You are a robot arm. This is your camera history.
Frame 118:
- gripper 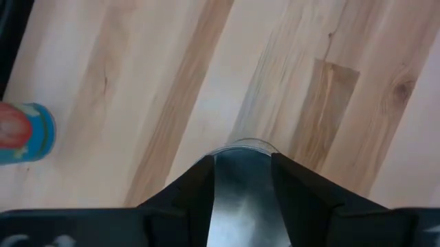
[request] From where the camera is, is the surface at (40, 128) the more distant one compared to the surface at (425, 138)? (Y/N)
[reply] Y
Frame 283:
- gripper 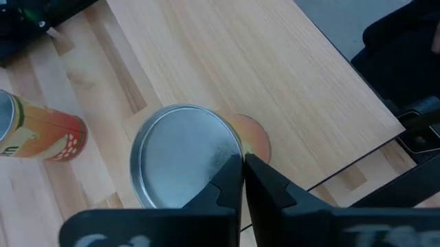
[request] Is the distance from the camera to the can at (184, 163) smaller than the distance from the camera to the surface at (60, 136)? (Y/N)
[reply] Y
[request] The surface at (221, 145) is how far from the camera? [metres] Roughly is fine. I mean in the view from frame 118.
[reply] It's about 0.21 m away.
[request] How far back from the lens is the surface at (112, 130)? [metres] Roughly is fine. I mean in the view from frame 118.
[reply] It's 0.23 m away.
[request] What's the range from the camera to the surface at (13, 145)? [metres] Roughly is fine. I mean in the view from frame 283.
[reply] Its depth is about 0.22 m.
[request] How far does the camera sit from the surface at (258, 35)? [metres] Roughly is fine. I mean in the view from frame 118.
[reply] 0.20 m or so.
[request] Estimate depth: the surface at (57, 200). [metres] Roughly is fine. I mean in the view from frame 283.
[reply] 0.29 m or so.
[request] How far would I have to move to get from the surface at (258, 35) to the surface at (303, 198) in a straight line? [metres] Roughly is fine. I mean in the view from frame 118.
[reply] Approximately 0.17 m.
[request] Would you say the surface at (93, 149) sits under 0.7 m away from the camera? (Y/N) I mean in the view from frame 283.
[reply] Y
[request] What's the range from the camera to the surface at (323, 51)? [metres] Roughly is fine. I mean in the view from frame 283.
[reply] 0.24 m, roughly.
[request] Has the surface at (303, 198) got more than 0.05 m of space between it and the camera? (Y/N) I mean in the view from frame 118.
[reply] Y
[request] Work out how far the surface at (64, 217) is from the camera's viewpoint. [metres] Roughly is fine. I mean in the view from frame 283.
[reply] It's 0.28 m away.
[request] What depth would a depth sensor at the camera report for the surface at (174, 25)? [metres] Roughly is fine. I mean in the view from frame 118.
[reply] It's 0.22 m away.
